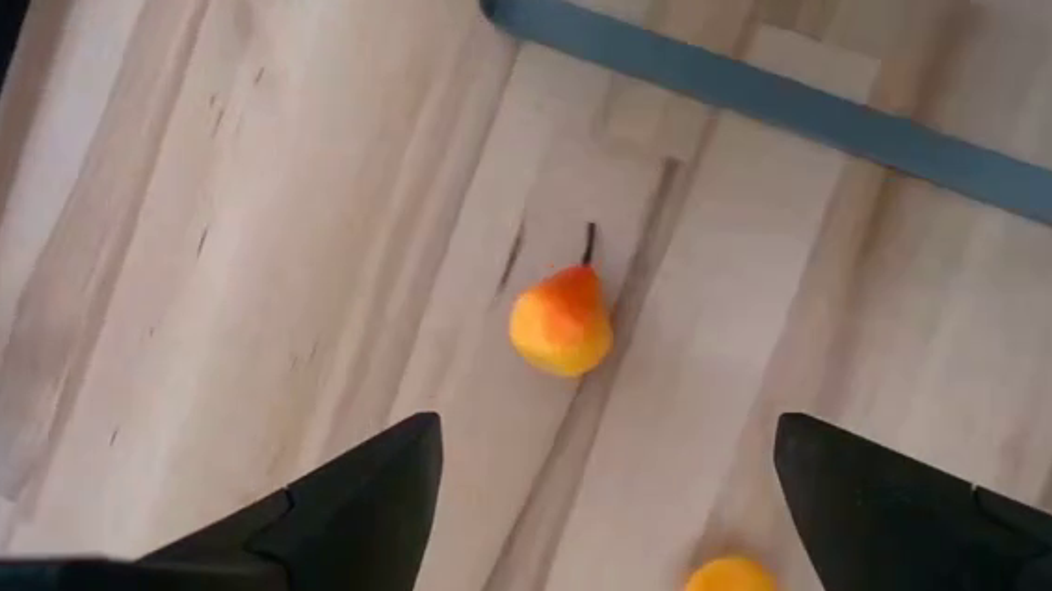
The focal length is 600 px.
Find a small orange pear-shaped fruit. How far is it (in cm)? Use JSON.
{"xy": [560, 326], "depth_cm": 17.9}
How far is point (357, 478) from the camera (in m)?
0.08
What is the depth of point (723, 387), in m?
0.20
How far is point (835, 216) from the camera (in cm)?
19.3
